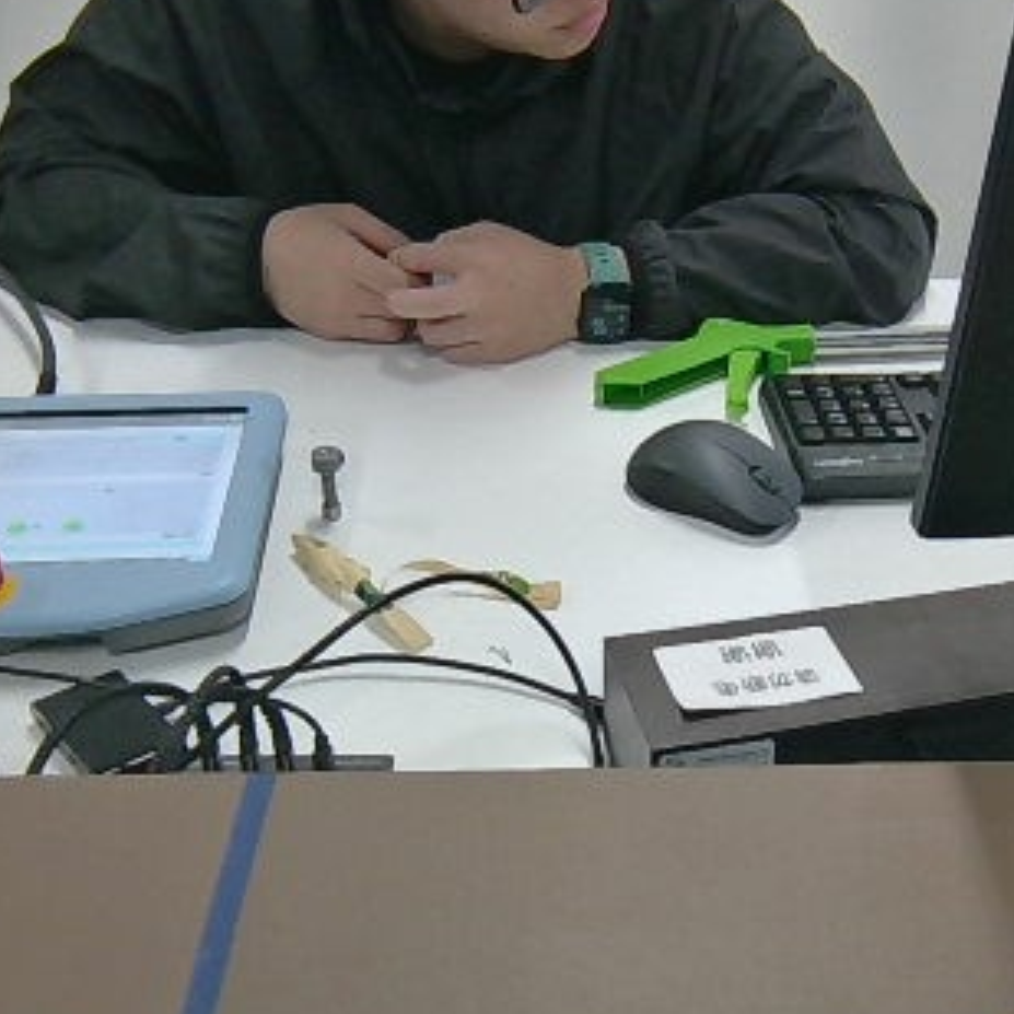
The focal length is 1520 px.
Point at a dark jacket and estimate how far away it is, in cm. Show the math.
Location: (234, 80)
Endpoints: (8, 118), (874, 118)
Span in pixels = 874 - 8 = 866 px
True span ≈ 62.4 cm
Depth = focal length * true span / span in pixels = 1520 * 62.4 / 866 = 109.5 cm
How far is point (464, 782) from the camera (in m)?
0.531
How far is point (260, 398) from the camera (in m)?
0.889
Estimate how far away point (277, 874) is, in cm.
49.2
